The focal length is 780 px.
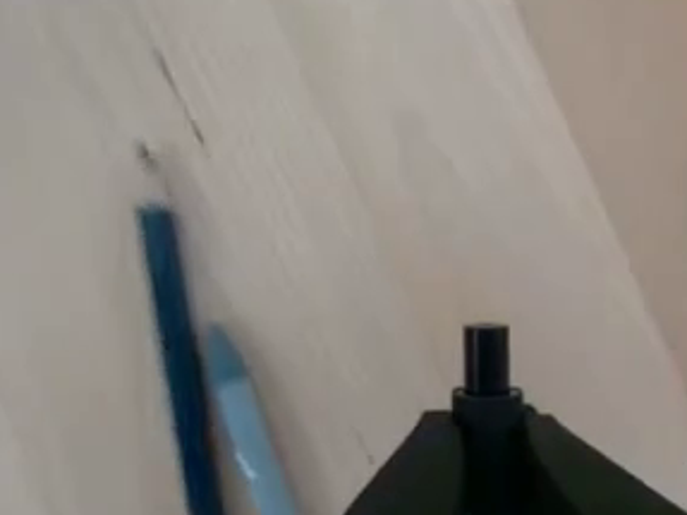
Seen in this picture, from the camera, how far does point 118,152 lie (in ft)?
0.584

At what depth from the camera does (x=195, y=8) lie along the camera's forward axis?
0.177 metres

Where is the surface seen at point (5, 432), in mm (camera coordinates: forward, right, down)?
(178, -76, 40)

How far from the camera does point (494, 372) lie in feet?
0.334

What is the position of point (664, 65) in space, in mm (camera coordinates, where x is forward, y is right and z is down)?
(165, 69, -41)

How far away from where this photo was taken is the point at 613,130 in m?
0.165

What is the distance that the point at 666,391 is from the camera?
161 millimetres

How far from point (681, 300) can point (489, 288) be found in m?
0.042

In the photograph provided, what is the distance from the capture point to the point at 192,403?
0.172 m

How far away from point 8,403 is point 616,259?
0.456ft

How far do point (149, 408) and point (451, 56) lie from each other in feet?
0.335

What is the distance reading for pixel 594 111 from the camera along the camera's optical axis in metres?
0.166

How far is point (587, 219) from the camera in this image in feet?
0.542

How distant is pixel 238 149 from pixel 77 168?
0.119ft

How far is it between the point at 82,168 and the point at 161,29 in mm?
35

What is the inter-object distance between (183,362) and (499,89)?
0.091 m

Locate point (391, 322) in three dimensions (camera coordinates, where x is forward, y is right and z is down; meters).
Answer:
(0.169, 0.011, 0.014)

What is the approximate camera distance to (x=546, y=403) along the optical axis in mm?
164
